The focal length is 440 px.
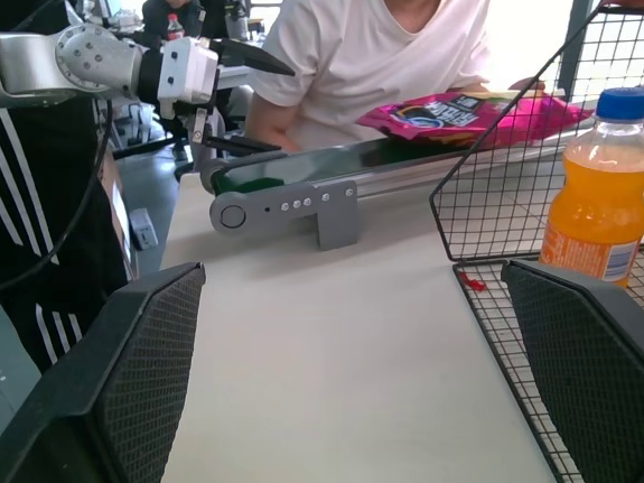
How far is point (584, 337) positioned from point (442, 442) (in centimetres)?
20.6

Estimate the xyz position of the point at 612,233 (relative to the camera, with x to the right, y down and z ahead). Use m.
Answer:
(0.190, -0.005, 0.288)

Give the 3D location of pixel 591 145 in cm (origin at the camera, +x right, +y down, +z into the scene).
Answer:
(17.5, -6.2, 28.6)

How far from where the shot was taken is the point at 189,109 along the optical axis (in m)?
0.396

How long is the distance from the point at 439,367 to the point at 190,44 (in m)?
0.319

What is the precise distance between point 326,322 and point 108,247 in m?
0.612

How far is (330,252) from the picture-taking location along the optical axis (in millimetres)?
440

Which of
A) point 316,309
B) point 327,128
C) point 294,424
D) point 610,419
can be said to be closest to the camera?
point 610,419

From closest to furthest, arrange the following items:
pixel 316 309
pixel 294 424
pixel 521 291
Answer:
pixel 521 291
pixel 294 424
pixel 316 309

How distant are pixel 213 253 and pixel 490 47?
73.8 centimetres

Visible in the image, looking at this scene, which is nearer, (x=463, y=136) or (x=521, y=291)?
(x=521, y=291)

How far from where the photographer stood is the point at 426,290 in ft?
1.219

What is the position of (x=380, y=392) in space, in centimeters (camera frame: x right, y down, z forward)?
(3.8, 9.8, 28.4)

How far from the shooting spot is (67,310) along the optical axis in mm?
770

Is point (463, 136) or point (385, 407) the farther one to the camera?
point (463, 136)

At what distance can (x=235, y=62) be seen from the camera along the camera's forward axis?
1.390ft

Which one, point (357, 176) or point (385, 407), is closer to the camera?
point (385, 407)

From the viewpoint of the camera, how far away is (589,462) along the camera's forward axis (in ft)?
0.232

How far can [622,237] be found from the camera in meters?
0.289

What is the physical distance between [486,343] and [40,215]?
665 millimetres

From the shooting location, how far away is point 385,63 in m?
0.806

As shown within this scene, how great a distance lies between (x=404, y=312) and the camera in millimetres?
351

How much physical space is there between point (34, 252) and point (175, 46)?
500 mm
